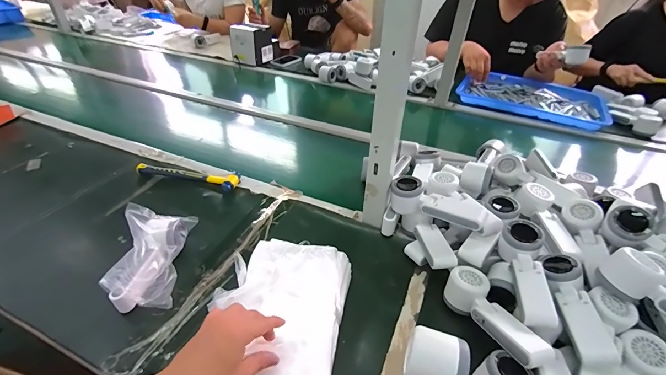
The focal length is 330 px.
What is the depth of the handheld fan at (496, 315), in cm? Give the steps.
Endpoints: (450, 271), (552, 359)
Real span ≈ 18.9 cm
Apparent span = √((552 − 450)² + (359 − 271)²) = 135 px
Distance = focal length × real span ÷ apparent span = 330 × 18.9 ÷ 135 = 46.2 cm
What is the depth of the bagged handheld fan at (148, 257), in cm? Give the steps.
Endpoints: (153, 211), (121, 313)
Real span ≈ 17.9 cm
Apparent span = √((153 − 121)² + (313 − 211)²) = 107 px
Distance = focal length × real span ÷ apparent span = 330 × 17.9 ÷ 107 = 55.2 cm
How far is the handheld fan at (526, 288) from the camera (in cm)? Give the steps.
Endpoints: (518, 219), (543, 339)
Real span ≈ 18.0 cm
Apparent span = √((543 − 518)² + (339 − 219)²) = 123 px
Distance = focal length × real span ÷ apparent span = 330 × 18.0 ÷ 123 = 48.3 cm
